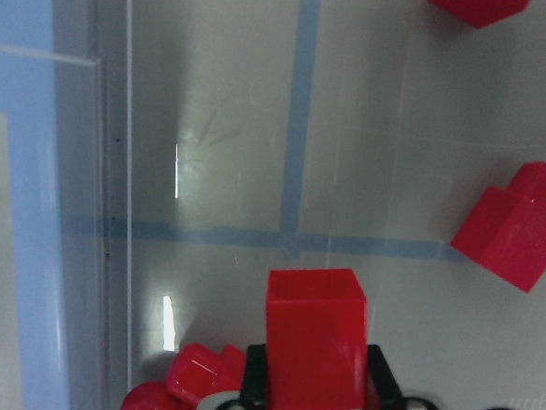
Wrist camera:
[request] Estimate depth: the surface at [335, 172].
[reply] 8.8 inches
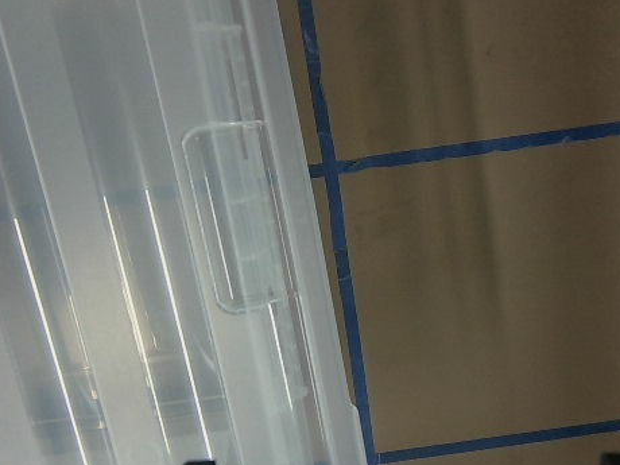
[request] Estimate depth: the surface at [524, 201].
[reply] 18.2 inches
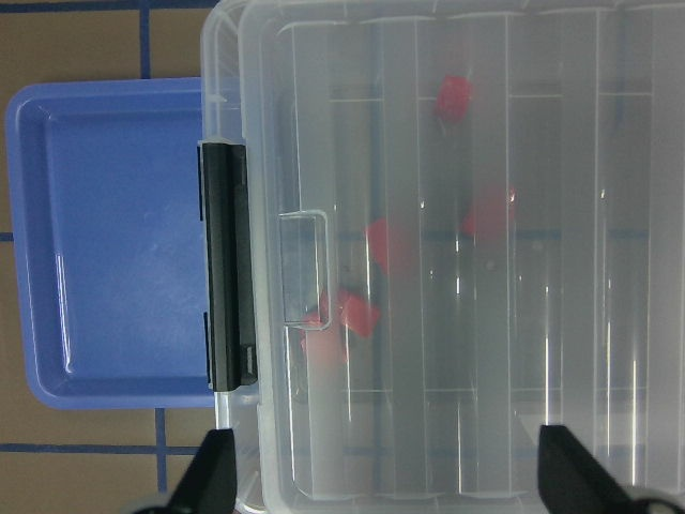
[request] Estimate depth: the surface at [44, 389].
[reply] 20.5 inches
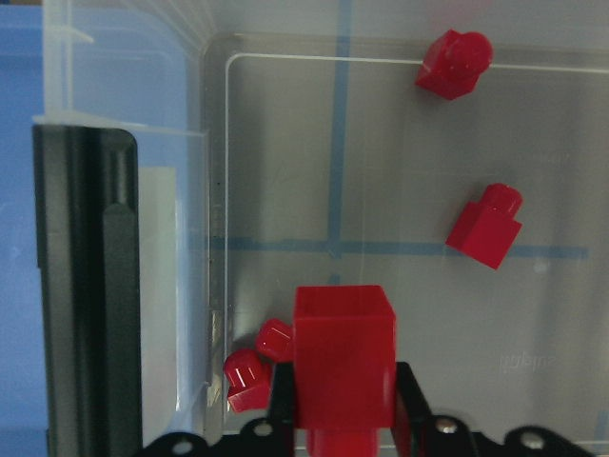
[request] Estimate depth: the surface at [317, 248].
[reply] 13.3 inches
